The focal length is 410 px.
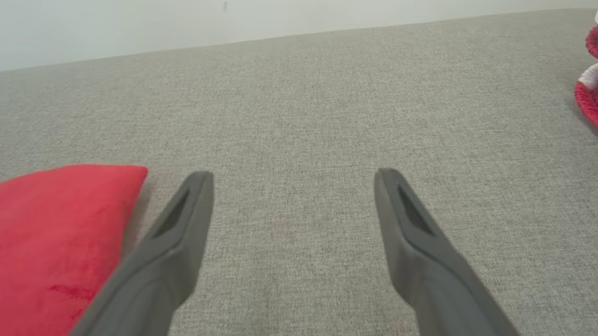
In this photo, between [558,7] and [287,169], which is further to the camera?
[558,7]

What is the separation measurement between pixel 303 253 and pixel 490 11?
1.747 ft

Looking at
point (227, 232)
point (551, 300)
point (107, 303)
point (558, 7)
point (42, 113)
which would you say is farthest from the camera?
point (558, 7)

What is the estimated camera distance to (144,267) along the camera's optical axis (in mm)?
78

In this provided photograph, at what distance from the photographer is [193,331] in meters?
0.167

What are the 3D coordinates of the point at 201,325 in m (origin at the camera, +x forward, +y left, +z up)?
(0.168, 0.041, -0.065)

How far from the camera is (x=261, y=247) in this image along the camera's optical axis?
19.4 centimetres

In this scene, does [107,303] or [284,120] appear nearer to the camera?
[107,303]

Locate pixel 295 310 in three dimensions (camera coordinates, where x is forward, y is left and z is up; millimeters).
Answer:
(169, 1, -59)

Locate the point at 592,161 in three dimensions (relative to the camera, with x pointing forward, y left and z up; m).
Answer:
(0.213, -0.159, 0.004)

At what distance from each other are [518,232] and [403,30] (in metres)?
0.274

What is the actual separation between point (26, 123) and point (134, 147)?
11.3 centimetres

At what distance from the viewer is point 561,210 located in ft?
0.625

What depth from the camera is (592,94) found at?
241 millimetres

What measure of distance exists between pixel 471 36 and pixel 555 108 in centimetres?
14.0

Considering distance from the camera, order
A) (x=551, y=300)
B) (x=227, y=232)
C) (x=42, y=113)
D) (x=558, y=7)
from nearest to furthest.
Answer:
1. (x=551, y=300)
2. (x=227, y=232)
3. (x=42, y=113)
4. (x=558, y=7)

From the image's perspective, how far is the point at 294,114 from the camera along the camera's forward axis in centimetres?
27.8

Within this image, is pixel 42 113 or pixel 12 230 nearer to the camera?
pixel 12 230

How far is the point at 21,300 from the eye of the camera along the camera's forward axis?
0.504ft

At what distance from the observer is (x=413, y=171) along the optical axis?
0.221m

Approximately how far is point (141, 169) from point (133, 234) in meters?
0.038

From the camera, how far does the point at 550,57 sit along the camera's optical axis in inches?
12.28

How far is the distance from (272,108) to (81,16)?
0.469m
